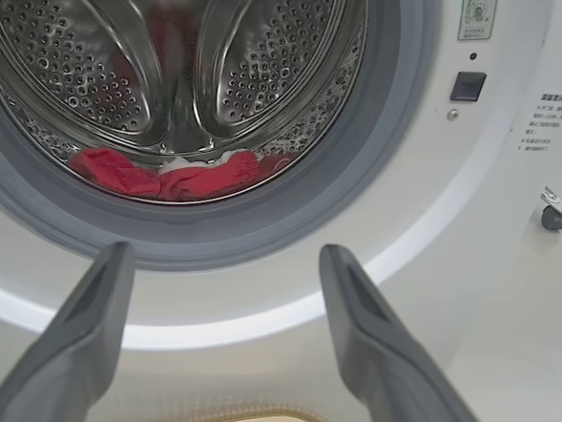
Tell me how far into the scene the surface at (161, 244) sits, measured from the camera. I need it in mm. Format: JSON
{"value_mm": 360}
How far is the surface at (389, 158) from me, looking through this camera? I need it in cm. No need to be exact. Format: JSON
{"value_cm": 36}
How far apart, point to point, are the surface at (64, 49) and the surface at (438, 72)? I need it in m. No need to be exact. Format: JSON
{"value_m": 0.50}
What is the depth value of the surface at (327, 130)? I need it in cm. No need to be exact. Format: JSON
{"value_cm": 38}
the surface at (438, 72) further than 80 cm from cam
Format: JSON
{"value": false}
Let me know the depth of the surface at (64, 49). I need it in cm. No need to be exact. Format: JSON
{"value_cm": 60}
